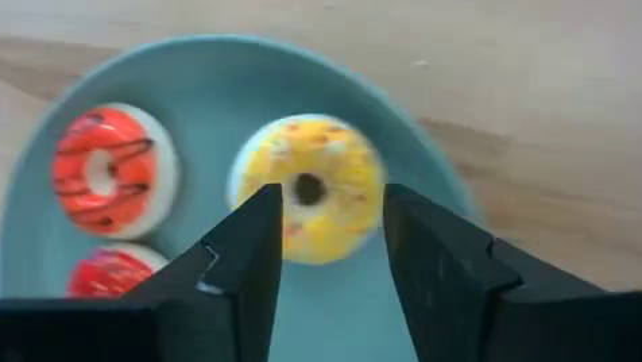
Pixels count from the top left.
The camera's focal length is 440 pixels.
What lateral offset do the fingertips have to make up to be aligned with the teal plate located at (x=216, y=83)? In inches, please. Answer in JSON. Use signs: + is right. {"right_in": -1.6}
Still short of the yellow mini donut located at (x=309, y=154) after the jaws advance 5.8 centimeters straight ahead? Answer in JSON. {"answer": false}
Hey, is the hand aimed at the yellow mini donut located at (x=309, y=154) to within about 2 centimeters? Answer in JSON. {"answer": true}
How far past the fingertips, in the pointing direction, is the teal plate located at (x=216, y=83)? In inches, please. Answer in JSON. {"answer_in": 2.3}
